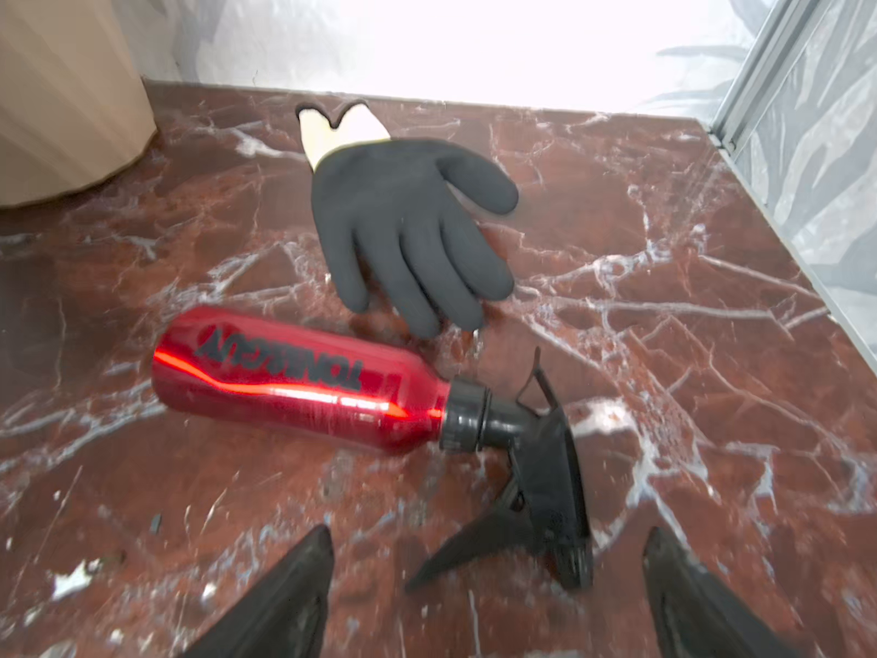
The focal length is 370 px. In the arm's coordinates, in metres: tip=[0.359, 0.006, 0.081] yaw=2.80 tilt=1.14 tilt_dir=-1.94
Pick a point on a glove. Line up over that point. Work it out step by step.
Glove: pixel (385, 208)
Going straight down, the gripper lands at: (475, 583)
Offset right in the image ≈ -0.062 m
Offset up in the image ≈ 0.181 m
Image right, in the arm's axes = (cos(yaw), sin(yaw)) = (cos(2.80), sin(2.80)) = (-0.942, 0.335)
Image up, in the arm's axes = (-sin(yaw), cos(yaw)) = (-0.335, -0.942)
Move = offset right × image right + offset up × image up = -0.062 × (-0.942, 0.335) + 0.181 × (-0.335, -0.942) = (-0.002, -0.191) m
New position = tip + move = (0.359, 0.006) + (-0.002, -0.191) = (0.357, -0.185) m
Distance to move = √((-0.002)² + (-0.191)²) = 0.191 m
Already lined up (within 0.02 m)? 0.191 ≥ 0.02, so no
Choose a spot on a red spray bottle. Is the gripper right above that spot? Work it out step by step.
Red spray bottle: pixel (243, 368)
Going straight down, the gripper lands at: (475, 583)
Offset right in the image ≈ -0.099 m
Offset up in the image ≈ 0.063 m
Image right, in the arm's axes = (cos(yaw), sin(yaw)) = (cos(2.80), sin(2.80)) = (-0.942, 0.335)
Image up, in the arm's axes = (-sin(yaw), cos(yaw)) = (-0.335, -0.942)
Move = offset right × image right + offset up × image up = -0.099 × (-0.942, 0.335) + 0.063 × (-0.335, -0.942) = (0.072, -0.093) m
New position = tip + move = (0.359, 0.006) + (0.072, -0.093) = (0.431, -0.087) m
Distance to move = √(0.072² + (-0.093)²) = 0.118 m
Lined up (within 0.02 m)? 0.118 ≥ 0.02, so no
